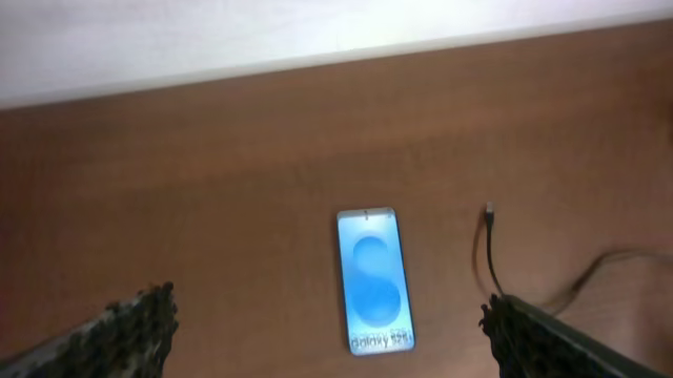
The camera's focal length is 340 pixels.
<question>Determine the vertical component, in the gripper camera image, of the close phone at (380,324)'s offset from the gripper's pointing line. Give it in inches. Round it.</question>
<answer>Down 9 in.</answer>
<question>what's the forward distance to the close phone from the fingertips along the tool axis
Give it in inches. Round it.</question>
<answer>8 in.</answer>
<question>From the wrist camera, does the close phone show up left or right of the gripper?</question>
<answer>Right.</answer>
